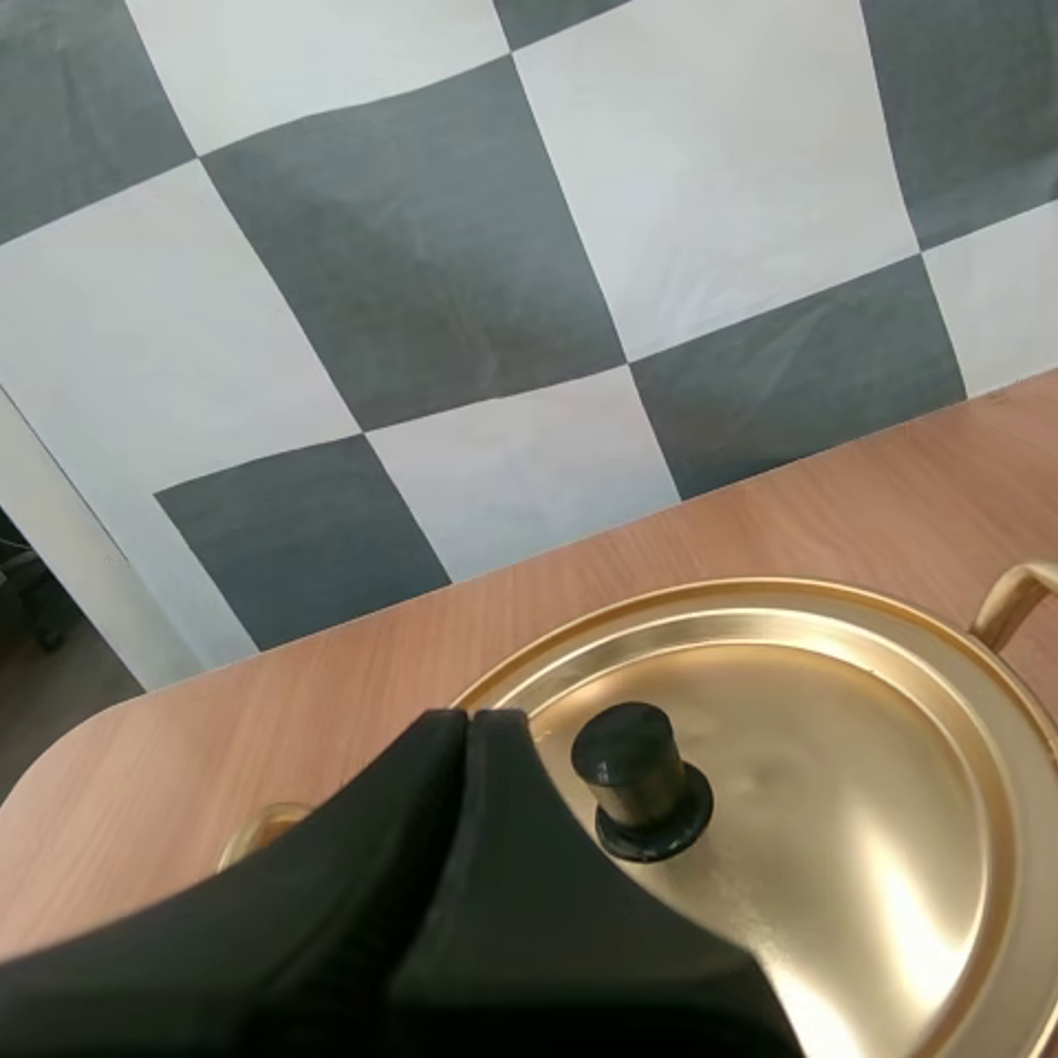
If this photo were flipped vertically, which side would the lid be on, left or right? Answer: right
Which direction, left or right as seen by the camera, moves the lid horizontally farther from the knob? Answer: right
